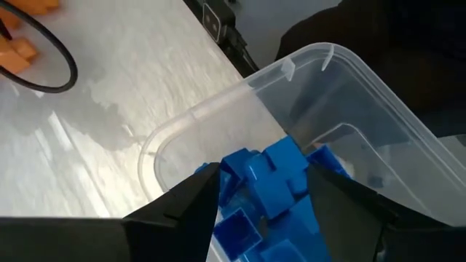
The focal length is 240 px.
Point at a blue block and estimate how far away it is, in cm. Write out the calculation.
Pixel: (237, 235)
Edge pixels: (220, 245), (252, 224)
Apparent size = √((252 - 220)² + (245 - 224)²) = 38 px
Physical size ≈ 3.0 cm
Distance = focal length · physical size / apparent size = 240 · 3.0 / 38 = 18.9 cm
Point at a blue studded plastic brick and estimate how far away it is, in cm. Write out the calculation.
Pixel: (269, 190)
Edge pixels: (263, 179), (281, 213)
Apparent size = √((281 - 263)² + (213 - 179)²) = 38 px
Physical size ≈ 3.5 cm
Distance = focal length · physical size / apparent size = 240 · 3.5 / 38 = 22.1 cm
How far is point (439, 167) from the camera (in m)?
0.17
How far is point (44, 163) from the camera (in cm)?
29.2
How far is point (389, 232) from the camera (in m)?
0.05
